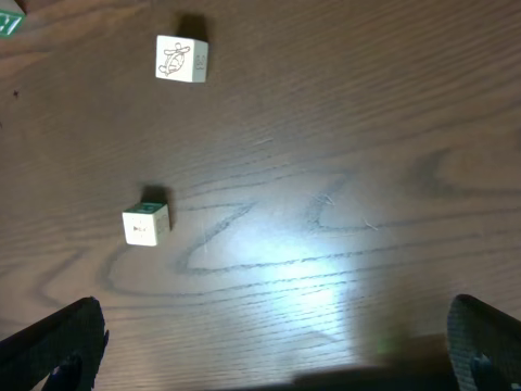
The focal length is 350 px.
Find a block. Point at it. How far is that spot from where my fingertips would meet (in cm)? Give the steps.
Where the fingertips would meet: at (269, 323), depth ~ 9.5 cm
Block: at (180, 52), depth ~ 25.6 cm
Ahead = object depth - fingertip depth = 25.6 - 9.5 = 16.1 cm
Right of the fingertips ~ -6.5 cm
Down from the fingertips ~ -13.7 cm
Straight-line distance = sqrt(ahead**2 + right**2 + down**2) = sqrt(16.1**2 + (-6.5)**2 + (-13.7)**2) = 22.1 cm
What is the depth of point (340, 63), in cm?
26.3
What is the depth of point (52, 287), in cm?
39.4
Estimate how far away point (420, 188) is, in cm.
27.9
